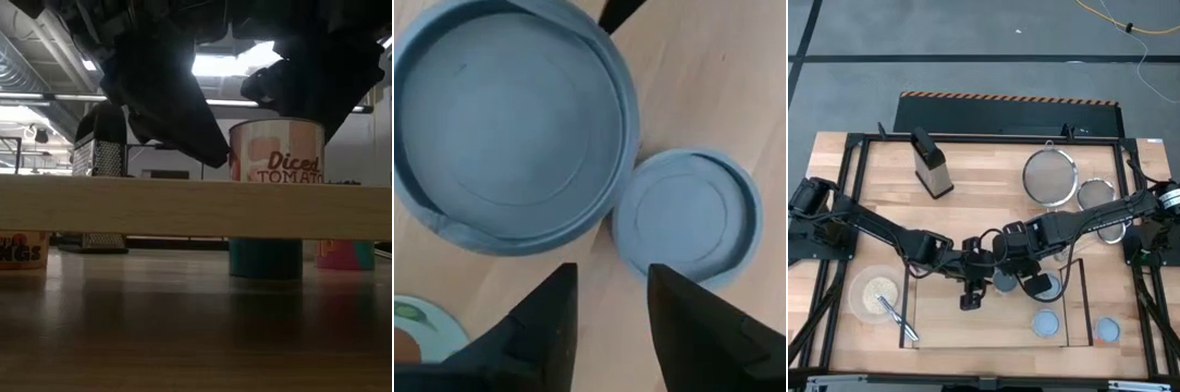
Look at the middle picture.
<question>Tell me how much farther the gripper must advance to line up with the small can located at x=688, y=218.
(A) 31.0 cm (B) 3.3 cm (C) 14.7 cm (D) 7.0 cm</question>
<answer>D</answer>
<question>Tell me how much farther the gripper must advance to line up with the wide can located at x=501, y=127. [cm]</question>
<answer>1.0 cm.</answer>
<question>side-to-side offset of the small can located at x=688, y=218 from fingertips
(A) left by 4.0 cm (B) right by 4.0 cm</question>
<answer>B</answer>
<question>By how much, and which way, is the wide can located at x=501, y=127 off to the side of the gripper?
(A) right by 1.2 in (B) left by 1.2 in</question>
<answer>B</answer>
